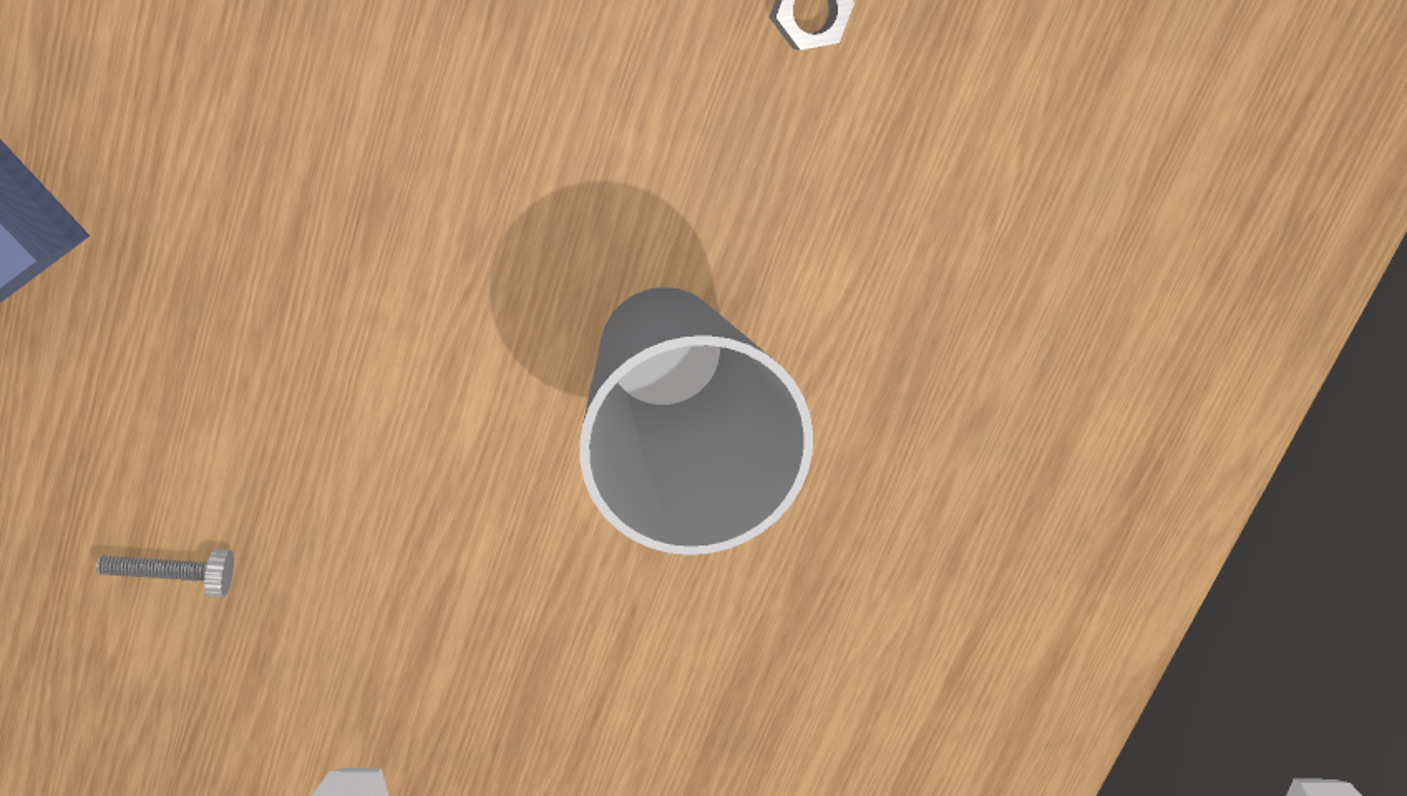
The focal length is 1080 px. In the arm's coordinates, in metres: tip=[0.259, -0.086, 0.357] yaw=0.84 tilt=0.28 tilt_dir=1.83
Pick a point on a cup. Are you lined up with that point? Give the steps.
Cup: at (691, 428)
Where the gripper would land: (618, 206)
Gap right in the picture ≈ 0.024 m
Gap up in the picture ≈ -0.083 m
Picture right, in the arm's axes = (cos(yaw), sin(yaw)) = (cos(0.84), sin(0.84)) = (0.667, 0.745)
Picture up, in the arm's axes = (-sin(yaw), cos(yaw)) = (-0.745, 0.667)
Move = gap right × picture right + gap up × picture up = 0.024 × (0.667, 0.745) + (-0.083) × (-0.745, 0.667) = (0.078, -0.037) m
Target = tip + move = (0.259, -0.086) + (0.078, -0.037) = (0.337, -0.123) m
Distance to move = √(0.078² + (-0.037)²) = 0.086 m
Lined up (within 0.02 m)? 0.086 ≥ 0.02, so no
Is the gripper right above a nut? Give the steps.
Nut: at (818, 37)
Where the gripper would land: (618, 206)
Gap right in the picture ≈ 0.076 m
Gap up in the picture ≈ 0.062 m
Picture right, in the arm's axes = (cos(yaw), sin(yaw)) = (cos(0.84), sin(0.84)) = (0.667, 0.745)
Picture up, in the arm's axes = (-sin(yaw), cos(yaw)) = (-0.745, 0.667)
Move = gap right × picture right + gap up × picture up = 0.076 × (0.667, 0.745) + 0.062 × (-0.745, 0.667) = (0.005, 0.098) m
Target = tip + move = (0.259, -0.086) + (0.005, 0.098) = (0.264, 0.012) m
Distance to move = √(0.005² + 0.098²) = 0.098 m
Lined up (within 0.02 m)? 0.098 ≥ 0.02, so no
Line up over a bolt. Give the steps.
Bolt: at (176, 569)
Where the gripper would land: (618, 206)
Gap right in the picture ≈ -0.182 m
Gap up in the picture ≈ -0.138 m
Picture right, in the arm's axes = (cos(yaw), sin(yaw)) = (cos(0.84), sin(0.84)) = (0.667, 0.745)
Picture up, in the arm's axes = (-sin(yaw), cos(yaw)) = (-0.745, 0.667)
Move = gap right × picture right + gap up × picture up = -0.182 × (0.667, 0.745) + (-0.138) × (-0.745, 0.667) = (-0.019, -0.228) m
Target = tip + move = (0.259, -0.086) + (-0.019, -0.228) = (0.240, -0.314) m
Distance to move = √((-0.019)² + (-0.228)²) = 0.229 m
Already lined up (within 0.02 m)? 0.229 ≥ 0.02, so no
